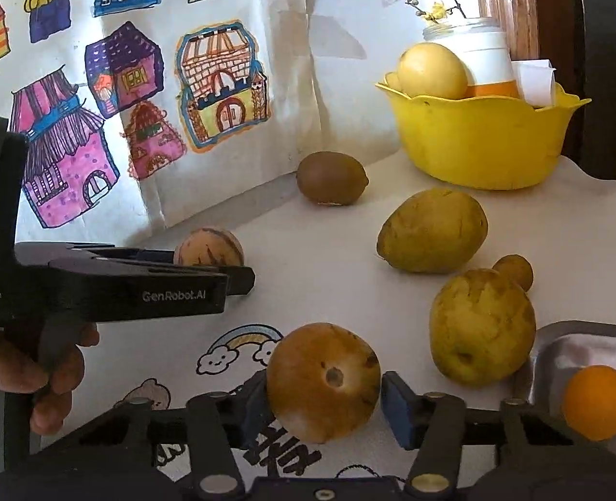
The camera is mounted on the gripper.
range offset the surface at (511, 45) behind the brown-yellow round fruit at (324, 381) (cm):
21.4
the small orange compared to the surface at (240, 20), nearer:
small orange
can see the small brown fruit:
1
